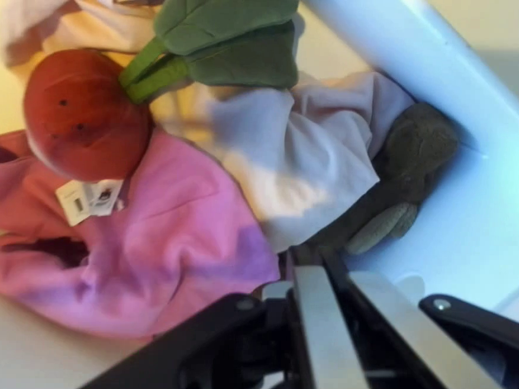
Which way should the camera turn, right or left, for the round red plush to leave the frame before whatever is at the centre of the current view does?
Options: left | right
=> right
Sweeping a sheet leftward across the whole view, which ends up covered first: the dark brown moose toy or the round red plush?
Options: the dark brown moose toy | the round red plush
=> the dark brown moose toy
